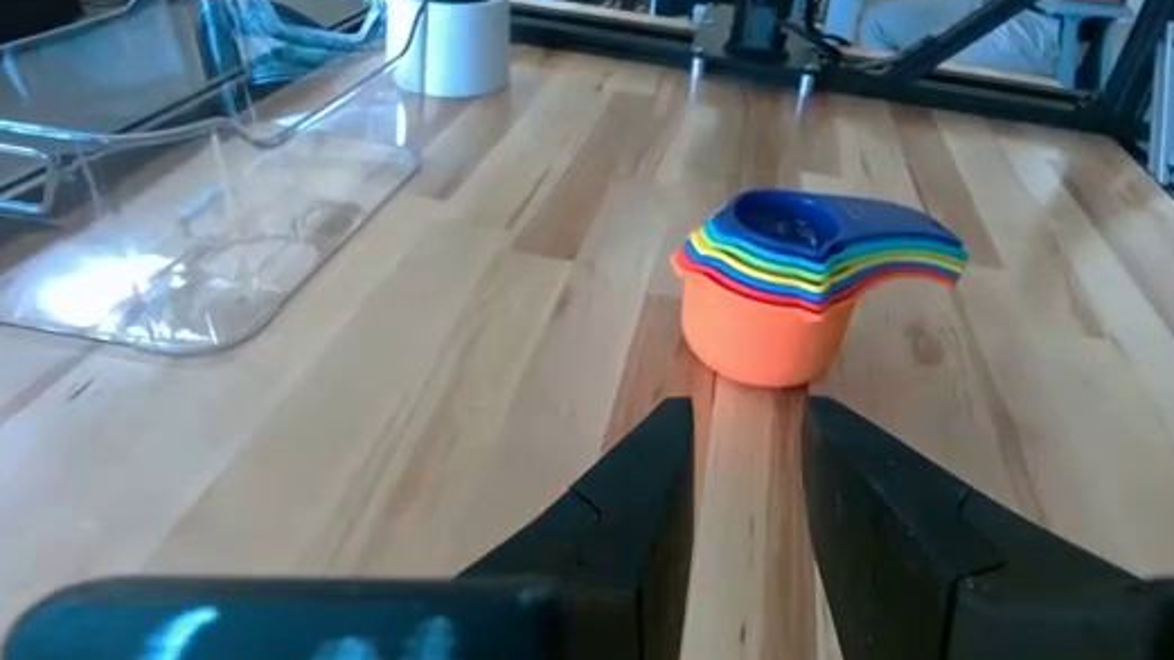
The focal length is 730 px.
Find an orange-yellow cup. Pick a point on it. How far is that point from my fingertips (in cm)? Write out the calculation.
Where the fingertips would meet: pixel (757, 433), depth ≈ 11.0 cm
Orange-yellow cup: pixel (767, 343), depth ≈ 31.9 cm
Ahead = object depth - fingertip depth = 31.9 - 11.0 = 20.9 cm
Right of the fingertips ≈ 2.4 cm
Down from the fingertips ≈ -0.3 cm
Distance = √(ahead² + right² + down²) = √(20.9² + 2.4² + (-0.3)²) = 21.0 cm
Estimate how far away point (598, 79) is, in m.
0.672
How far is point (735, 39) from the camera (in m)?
0.710
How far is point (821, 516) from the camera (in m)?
0.095
